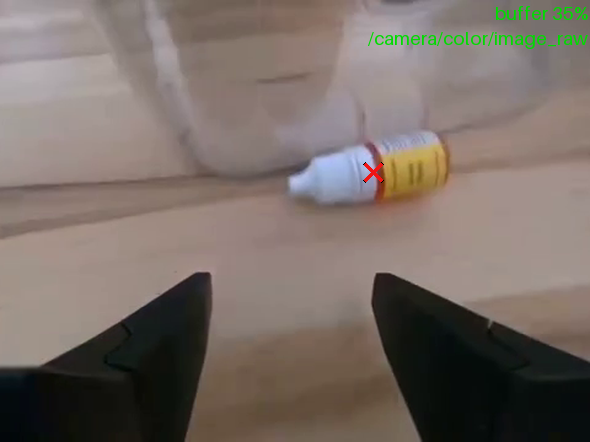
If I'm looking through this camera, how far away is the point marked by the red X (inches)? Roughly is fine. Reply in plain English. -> The point marked by the red X is at a depth of 5 inches.
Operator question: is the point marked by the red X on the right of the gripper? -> Yep
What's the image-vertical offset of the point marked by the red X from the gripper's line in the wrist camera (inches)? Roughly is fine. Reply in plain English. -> The gripper's vertical error to the point marked by the red X, expressed in its own frame, is 1 inch up.
